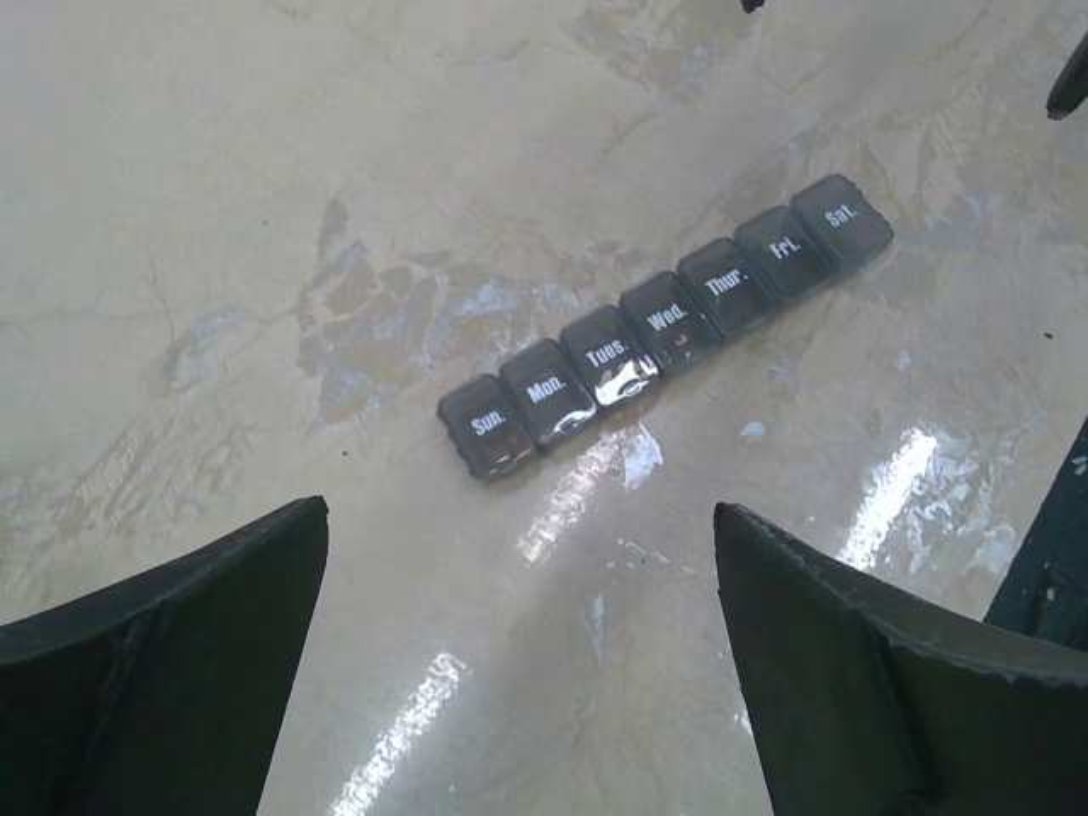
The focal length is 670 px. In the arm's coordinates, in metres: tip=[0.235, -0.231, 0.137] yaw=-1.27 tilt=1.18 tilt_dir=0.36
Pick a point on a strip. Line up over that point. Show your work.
Strip: pixel (663, 328)
Where the gripper would land: (574, 575)
Gap right in the image ≈ 0.039 m
Gap up in the image ≈ 0.094 m
Image right, in the arm's axes = (cos(yaw), sin(yaw)) = (cos(-1.27), sin(-1.27)) = (0.296, -0.955)
Image up, in the arm's axes = (-sin(yaw), cos(yaw)) = (0.955, 0.296)
Move = gap right × image right + gap up × image up = 0.039 × (0.296, -0.955) + 0.094 × (0.955, 0.296) = (0.101, -0.009) m
Target = tip + move = (0.235, -0.231) + (0.101, -0.009) = (0.336, -0.240) m
Length of the move = √(0.101² + (-0.009)²) = 0.101 m
Lined up before moving (within 0.02 m)? 0.101 ≥ 0.02, so no
